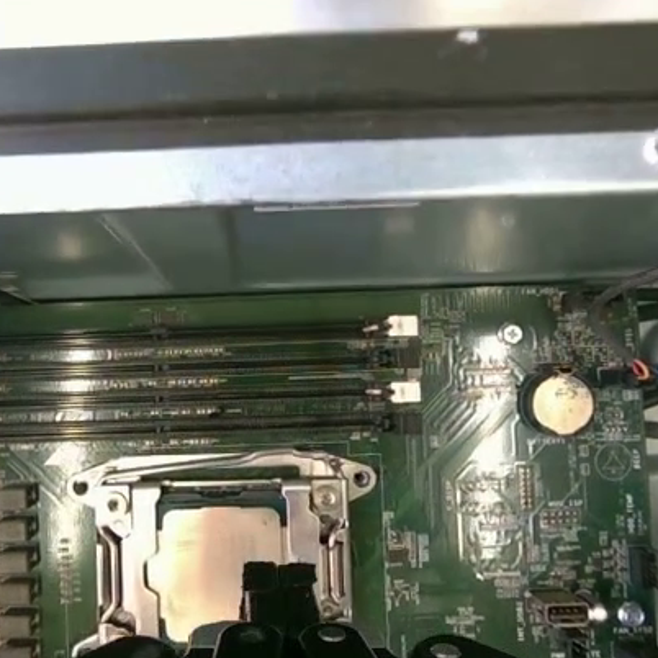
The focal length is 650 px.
Judging from the image, how far is the coin battery near column 558, row 403 from the silvery cpu cover near column 139, row 558?
A: 15 centimetres B: 7 centimetres
Answer: A
For a 4 centimetres opening, is the coin battery narrow enough?
A: No B: Yes
Answer: B
